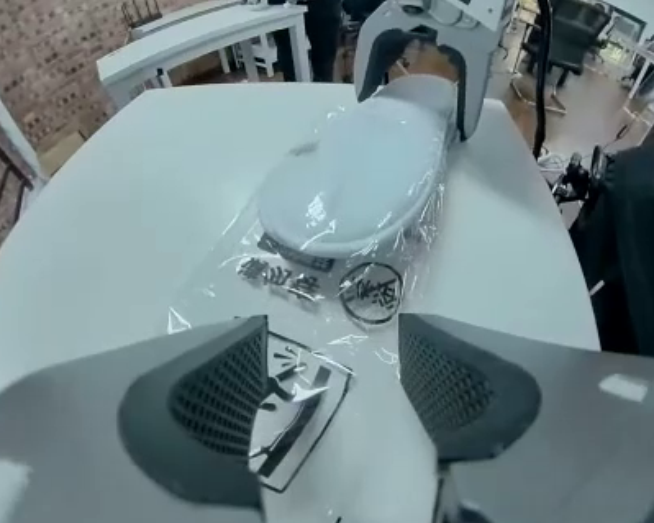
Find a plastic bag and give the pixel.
(381, 294)
